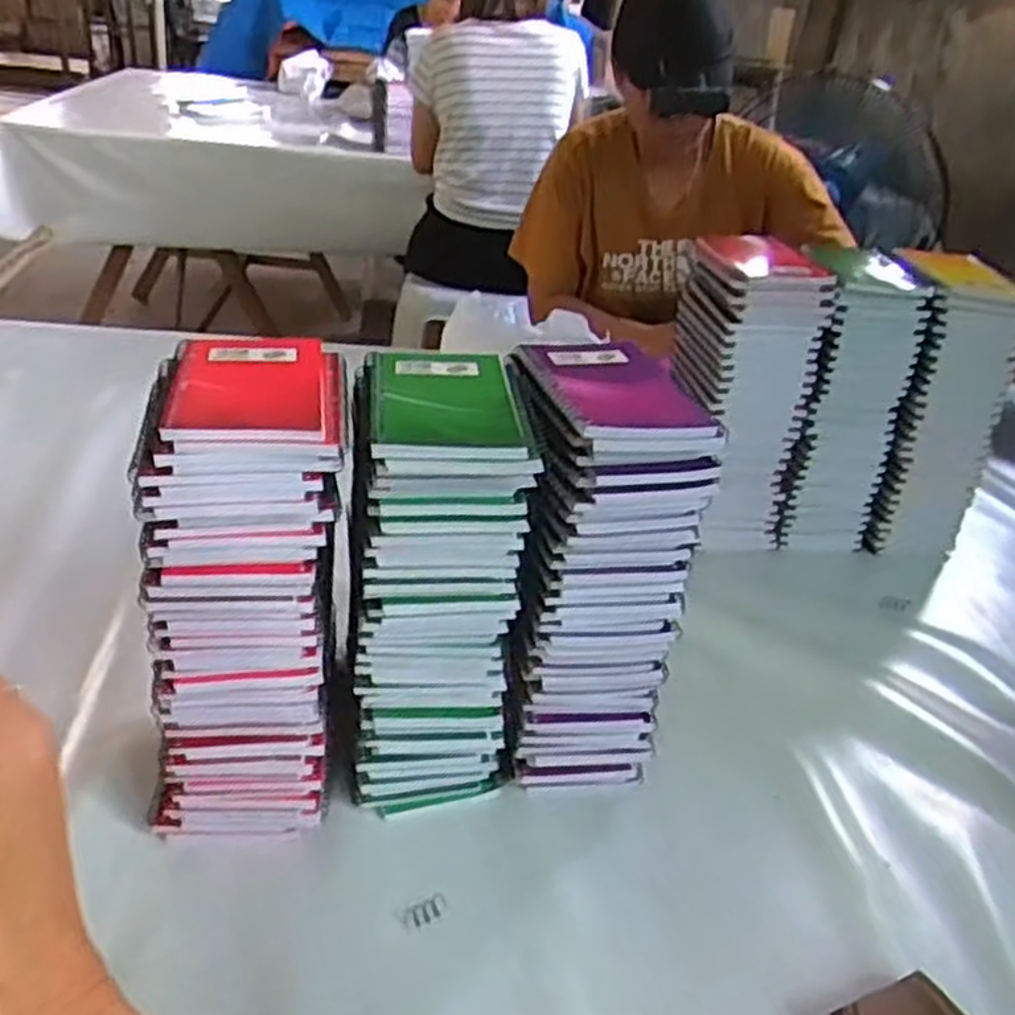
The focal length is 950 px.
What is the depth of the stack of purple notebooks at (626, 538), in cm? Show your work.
Edge pixels: (618, 343), (609, 782)
True size ≈ 29.7 cm
Size in the image = √((618 - 609)² + (782 - 343)²) = 439 px
Depth = focal length · true size / size in the image = 950 · 29.7 / 439 = 64.3 cm
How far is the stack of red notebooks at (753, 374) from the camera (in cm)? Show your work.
Edge pixels: (776, 241), (702, 549)
True size ≈ 31.1 cm
Size in the image = √((776 - 702)² + (549 - 241)²) = 317 px
Depth = focal length · true size / size in the image = 950 · 31.1 / 317 = 93.2 cm
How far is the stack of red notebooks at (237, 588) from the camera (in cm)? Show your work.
Edge pixels: (240, 338), (240, 837)
True size ≈ 30.6 cm
Size in the image = 837 - 338 = 499 px
Depth = focal length · true size / size in the image = 950 · 30.6 / 499 = 58.3 cm
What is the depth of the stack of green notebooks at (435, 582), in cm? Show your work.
Edge pixels: (441, 352), (429, 807)
True size ≈ 28.7 cm
Size in the image = √((441 - 429)² + (807 - 352)²) = 455 px
Depth = focal length · true size / size in the image = 950 · 28.7 / 455 = 59.9 cm
